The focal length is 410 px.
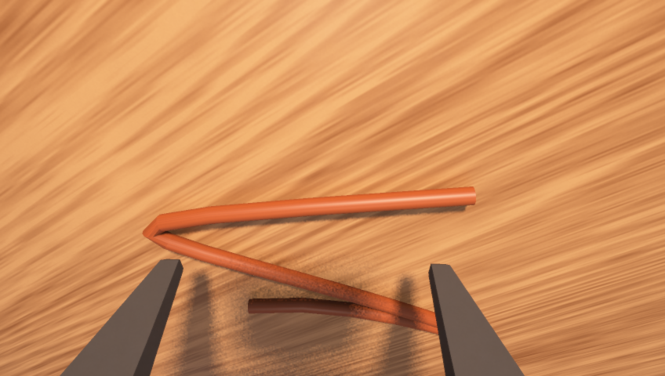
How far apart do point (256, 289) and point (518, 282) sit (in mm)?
120

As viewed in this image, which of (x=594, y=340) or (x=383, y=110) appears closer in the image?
(x=383, y=110)

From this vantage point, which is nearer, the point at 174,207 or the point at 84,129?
the point at 84,129

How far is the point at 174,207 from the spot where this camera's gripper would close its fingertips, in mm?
59

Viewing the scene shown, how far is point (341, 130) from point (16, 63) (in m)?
0.10

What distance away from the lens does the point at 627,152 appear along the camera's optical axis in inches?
5.48

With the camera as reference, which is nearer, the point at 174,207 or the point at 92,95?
the point at 92,95

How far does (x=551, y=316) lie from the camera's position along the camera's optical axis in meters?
0.20

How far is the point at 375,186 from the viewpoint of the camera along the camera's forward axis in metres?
0.15

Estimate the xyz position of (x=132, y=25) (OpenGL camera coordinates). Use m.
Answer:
(-0.055, 0.045, -0.113)

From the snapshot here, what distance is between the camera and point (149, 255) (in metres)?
0.18

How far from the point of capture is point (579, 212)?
0.516 ft

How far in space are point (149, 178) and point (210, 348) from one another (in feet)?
0.40

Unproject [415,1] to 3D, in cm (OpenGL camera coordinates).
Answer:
(2.2, 4.9, -10.8)

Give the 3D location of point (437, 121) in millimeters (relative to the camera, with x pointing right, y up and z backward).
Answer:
(34, 22, -132)

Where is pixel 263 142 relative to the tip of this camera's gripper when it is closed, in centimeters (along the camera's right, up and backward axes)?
(-1.4, 4.1, -0.1)

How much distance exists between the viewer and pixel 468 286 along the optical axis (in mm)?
188

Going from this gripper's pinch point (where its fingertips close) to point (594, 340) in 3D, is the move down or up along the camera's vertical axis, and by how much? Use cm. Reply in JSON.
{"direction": "down", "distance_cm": 5.5}

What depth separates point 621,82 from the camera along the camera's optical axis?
0.12 meters

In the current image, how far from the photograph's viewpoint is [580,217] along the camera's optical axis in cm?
15.9

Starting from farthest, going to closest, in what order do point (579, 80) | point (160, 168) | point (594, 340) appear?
point (594, 340) > point (160, 168) > point (579, 80)

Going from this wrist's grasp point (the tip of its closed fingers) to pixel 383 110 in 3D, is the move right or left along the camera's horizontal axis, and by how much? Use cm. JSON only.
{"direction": "right", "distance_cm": 2.5}

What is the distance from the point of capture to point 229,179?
0.15 metres

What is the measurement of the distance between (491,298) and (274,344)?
11.5 centimetres

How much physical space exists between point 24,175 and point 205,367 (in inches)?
5.84

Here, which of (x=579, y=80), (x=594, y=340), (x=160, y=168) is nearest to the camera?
(x=579, y=80)

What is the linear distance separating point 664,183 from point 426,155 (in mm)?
89
